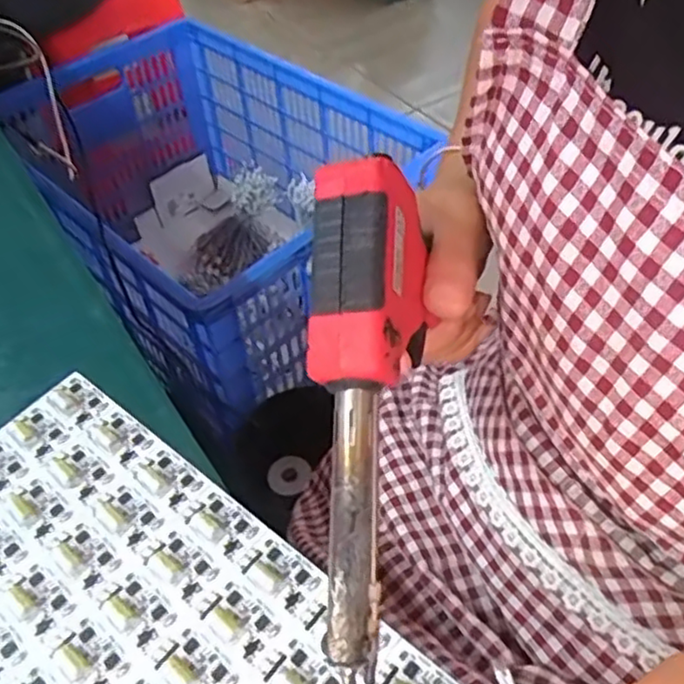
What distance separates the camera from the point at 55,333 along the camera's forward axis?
38.7cm

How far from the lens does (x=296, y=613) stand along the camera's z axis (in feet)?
0.90

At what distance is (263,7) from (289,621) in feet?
6.82

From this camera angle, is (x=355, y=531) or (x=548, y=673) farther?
(x=548, y=673)

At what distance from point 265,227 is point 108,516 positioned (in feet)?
3.62

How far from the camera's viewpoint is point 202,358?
0.92 metres

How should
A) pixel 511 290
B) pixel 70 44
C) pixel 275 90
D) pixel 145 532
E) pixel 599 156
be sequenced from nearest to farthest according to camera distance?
pixel 599 156, pixel 511 290, pixel 145 532, pixel 275 90, pixel 70 44

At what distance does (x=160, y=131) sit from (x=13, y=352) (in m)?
1.11

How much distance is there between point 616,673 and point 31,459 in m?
0.28

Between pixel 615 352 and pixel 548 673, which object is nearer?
pixel 615 352

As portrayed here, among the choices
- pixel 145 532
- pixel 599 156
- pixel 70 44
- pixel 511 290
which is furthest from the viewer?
pixel 70 44

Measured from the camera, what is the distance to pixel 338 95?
1108 mm

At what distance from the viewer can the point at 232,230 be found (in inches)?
52.33

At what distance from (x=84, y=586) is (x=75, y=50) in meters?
1.31

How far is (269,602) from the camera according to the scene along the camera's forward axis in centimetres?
27.7

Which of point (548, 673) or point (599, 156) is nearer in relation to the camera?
point (599, 156)

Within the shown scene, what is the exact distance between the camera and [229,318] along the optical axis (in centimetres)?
84.2

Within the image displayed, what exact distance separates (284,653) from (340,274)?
0.472 ft

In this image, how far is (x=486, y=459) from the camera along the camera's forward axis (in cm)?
35.9

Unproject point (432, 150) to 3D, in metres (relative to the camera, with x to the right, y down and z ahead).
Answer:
(0.129, -0.276, 0.976)

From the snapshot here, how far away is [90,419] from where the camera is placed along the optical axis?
34.0cm

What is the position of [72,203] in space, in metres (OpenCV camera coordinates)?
(-0.360, -0.186, 0.929)

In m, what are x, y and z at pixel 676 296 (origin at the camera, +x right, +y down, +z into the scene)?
(0.100, -0.014, 0.203)
